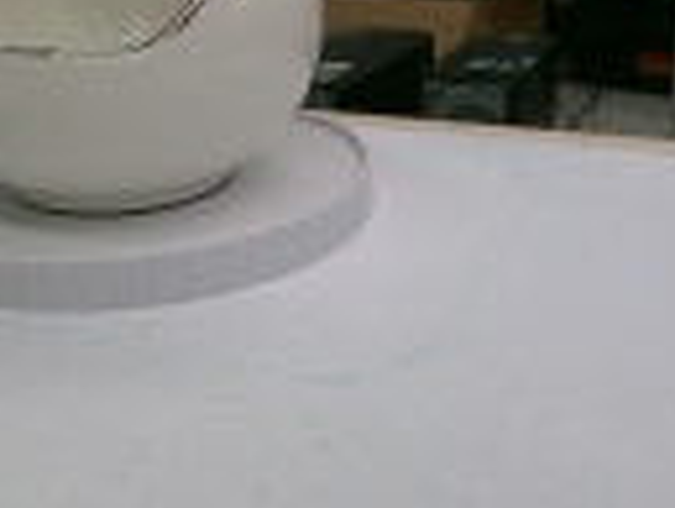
Behind point (599, 447), at a greater camera distance, sits point (531, 144), by 192 millimeters.
How much farther point (248, 2) is than point (49, 437) from the camera: 57 millimeters.
The z-distance from the camera to point (646, 34) is 2740 millimeters.
